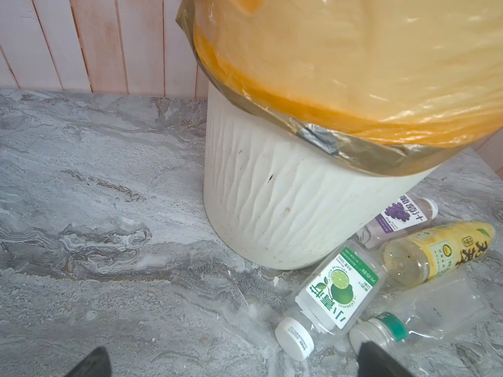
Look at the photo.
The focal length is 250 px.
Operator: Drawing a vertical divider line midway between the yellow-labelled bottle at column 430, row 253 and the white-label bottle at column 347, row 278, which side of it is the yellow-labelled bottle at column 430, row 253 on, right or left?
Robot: right
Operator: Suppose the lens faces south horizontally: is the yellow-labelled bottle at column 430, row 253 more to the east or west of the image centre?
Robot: west
